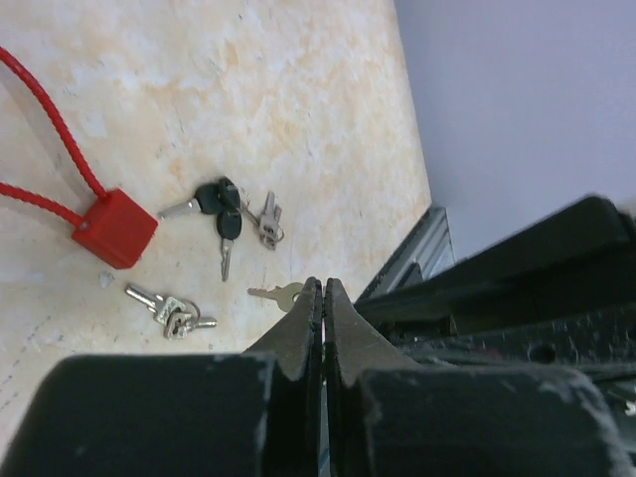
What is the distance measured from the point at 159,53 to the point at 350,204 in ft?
0.859

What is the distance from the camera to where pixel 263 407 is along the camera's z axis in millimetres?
35

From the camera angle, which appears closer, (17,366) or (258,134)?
(17,366)

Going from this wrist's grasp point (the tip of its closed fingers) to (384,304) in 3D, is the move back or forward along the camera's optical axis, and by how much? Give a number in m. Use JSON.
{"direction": "forward", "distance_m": 0.029}

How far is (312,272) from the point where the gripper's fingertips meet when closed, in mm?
235

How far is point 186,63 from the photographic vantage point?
10.52 inches

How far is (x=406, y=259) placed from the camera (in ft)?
1.945

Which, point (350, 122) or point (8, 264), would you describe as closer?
point (8, 264)

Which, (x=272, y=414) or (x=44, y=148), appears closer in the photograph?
(x=272, y=414)

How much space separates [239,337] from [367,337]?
227 millimetres

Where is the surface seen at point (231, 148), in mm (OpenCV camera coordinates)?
(-71, -70, 299)

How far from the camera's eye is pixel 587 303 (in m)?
0.163

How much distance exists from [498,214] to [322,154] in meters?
0.468

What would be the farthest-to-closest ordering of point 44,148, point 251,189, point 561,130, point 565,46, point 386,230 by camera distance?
1. point 561,130
2. point 565,46
3. point 386,230
4. point 251,189
5. point 44,148

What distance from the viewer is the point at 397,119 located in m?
0.601

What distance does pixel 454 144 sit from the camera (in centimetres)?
71.5

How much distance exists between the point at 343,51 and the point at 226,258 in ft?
1.021

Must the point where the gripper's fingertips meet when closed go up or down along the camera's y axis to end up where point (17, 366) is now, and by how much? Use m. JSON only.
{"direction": "down", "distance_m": 0.040}

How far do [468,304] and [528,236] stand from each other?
0.047 meters

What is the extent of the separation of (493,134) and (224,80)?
539 mm

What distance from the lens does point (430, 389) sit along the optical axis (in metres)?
0.032

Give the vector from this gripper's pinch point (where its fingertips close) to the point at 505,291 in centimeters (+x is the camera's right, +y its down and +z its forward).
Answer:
(8.6, 0.6, 3.5)

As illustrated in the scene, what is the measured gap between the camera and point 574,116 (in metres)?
0.613

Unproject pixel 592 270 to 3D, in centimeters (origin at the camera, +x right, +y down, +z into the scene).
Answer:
(11.4, 1.3, 16.2)

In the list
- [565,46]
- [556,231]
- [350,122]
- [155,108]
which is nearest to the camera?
[556,231]

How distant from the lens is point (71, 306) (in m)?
0.198

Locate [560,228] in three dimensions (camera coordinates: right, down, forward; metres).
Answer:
(0.100, -0.005, 0.162)
